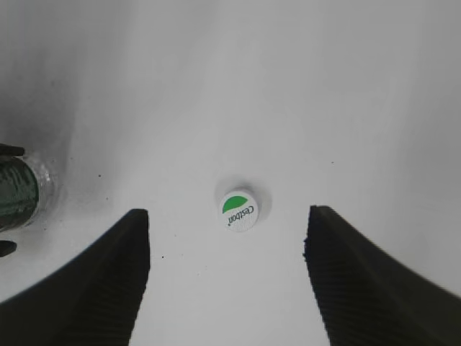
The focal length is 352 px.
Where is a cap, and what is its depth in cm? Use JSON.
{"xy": [237, 209], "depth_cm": 27.6}
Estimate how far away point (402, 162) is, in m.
0.269
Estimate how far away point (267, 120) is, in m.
0.280
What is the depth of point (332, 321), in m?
0.098
